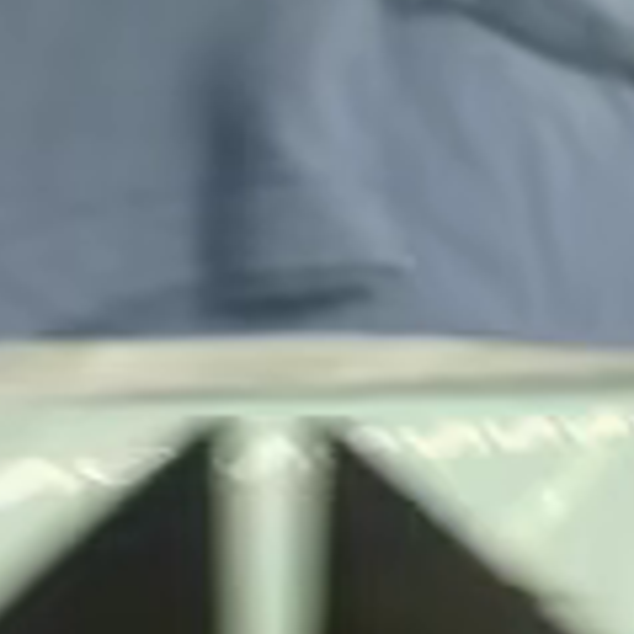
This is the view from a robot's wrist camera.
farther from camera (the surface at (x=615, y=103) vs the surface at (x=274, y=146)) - the surface at (x=615, y=103)
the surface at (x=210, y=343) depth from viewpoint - 327 mm
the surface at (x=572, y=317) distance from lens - 414 mm
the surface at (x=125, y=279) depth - 309 mm
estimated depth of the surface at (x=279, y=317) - 340 mm
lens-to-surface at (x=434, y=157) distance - 372 mm
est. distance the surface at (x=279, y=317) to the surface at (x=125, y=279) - 48 mm
